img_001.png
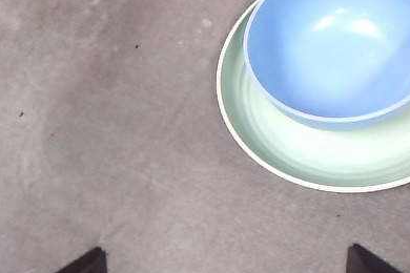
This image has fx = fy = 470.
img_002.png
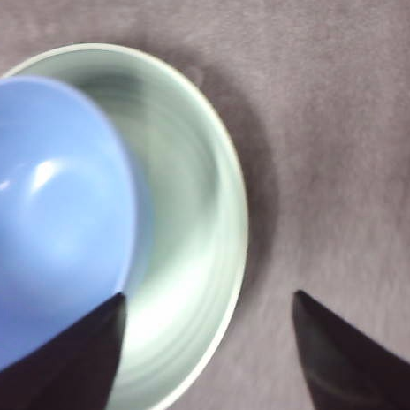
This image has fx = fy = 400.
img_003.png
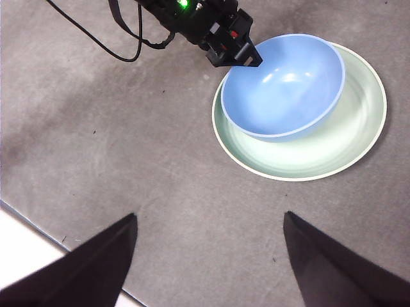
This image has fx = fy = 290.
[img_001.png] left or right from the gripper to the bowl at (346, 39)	right
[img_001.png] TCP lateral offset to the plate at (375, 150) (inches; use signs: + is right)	4.2
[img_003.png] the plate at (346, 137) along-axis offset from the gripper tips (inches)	8.3
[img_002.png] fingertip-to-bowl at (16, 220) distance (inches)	6.6
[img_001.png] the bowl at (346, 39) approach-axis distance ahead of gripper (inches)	11.3
